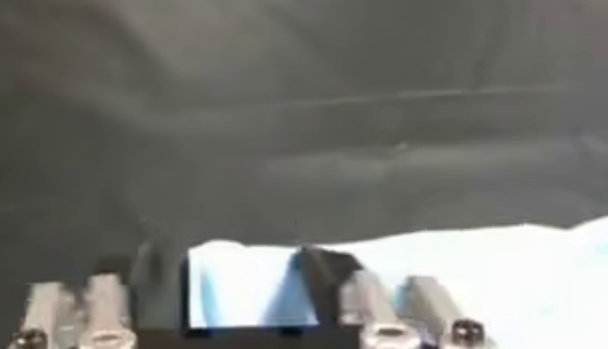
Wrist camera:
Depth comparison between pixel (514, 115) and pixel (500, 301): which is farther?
pixel (514, 115)
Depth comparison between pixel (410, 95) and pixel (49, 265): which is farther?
pixel (410, 95)
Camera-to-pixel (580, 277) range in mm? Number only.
278
